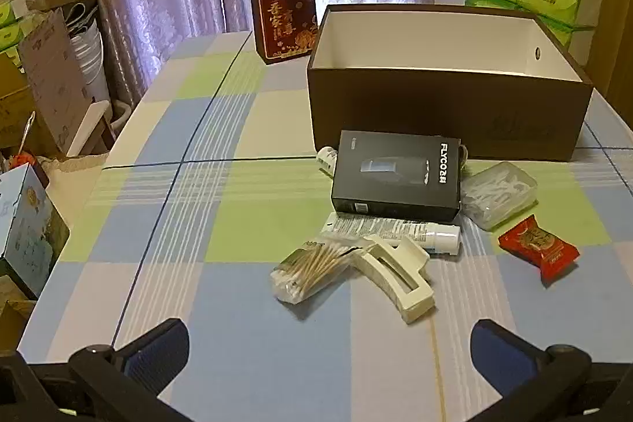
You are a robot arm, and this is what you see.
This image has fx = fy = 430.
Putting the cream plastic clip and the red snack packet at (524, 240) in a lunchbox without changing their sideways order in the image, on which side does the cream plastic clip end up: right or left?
Left.
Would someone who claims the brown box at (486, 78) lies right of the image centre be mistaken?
No.
